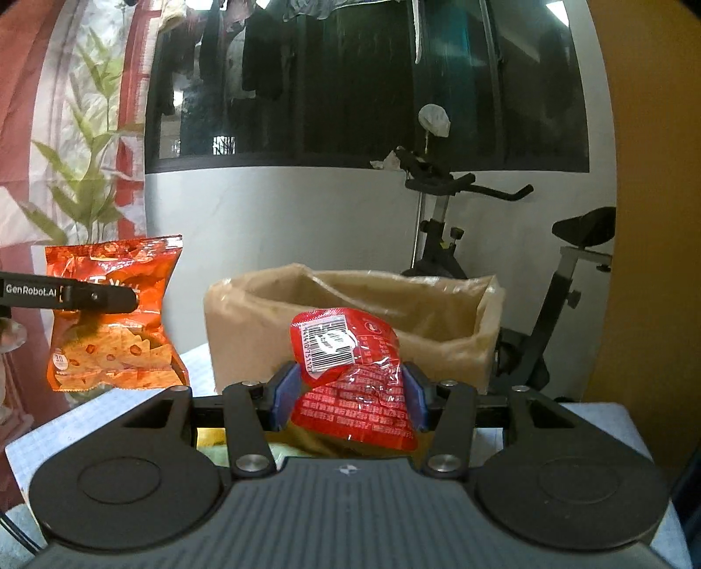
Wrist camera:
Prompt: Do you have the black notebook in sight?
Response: nope

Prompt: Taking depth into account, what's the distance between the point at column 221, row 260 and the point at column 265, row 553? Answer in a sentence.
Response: A straight line from the point at column 221, row 260 to the point at column 265, row 553 would be 1.31 meters long.

